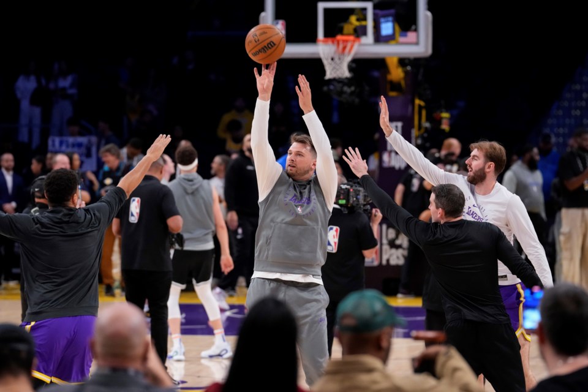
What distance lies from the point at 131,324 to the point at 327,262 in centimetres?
811

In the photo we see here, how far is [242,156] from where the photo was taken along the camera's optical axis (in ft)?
75.7

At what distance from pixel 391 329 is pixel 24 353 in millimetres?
1464

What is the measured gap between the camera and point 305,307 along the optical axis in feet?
36.1

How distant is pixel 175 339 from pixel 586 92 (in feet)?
62.8

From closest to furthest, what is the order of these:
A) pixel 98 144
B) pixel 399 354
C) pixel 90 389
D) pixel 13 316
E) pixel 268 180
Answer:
pixel 90 389, pixel 268 180, pixel 399 354, pixel 13 316, pixel 98 144

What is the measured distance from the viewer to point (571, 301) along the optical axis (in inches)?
254

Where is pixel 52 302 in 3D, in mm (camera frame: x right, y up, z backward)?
(-1496, -659, -10023)

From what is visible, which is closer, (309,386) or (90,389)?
(90,389)

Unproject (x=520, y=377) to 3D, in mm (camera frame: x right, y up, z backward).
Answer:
(1467, -1174, -10445)

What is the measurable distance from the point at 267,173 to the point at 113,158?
1190 centimetres

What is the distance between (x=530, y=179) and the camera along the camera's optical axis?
2416 cm

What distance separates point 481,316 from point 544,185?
64.7 ft

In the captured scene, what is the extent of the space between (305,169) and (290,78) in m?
24.9

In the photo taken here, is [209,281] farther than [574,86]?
No

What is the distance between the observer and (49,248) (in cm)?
1005

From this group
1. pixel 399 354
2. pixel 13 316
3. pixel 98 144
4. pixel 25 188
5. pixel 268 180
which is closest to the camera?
pixel 268 180

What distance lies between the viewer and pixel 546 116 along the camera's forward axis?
3484 cm

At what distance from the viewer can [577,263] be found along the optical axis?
76.2 ft

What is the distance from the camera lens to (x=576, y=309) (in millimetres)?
6363

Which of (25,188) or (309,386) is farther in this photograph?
(25,188)

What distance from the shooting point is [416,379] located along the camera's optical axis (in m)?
6.34

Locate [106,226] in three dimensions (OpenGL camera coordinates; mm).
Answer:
(-1232, -200, -10633)
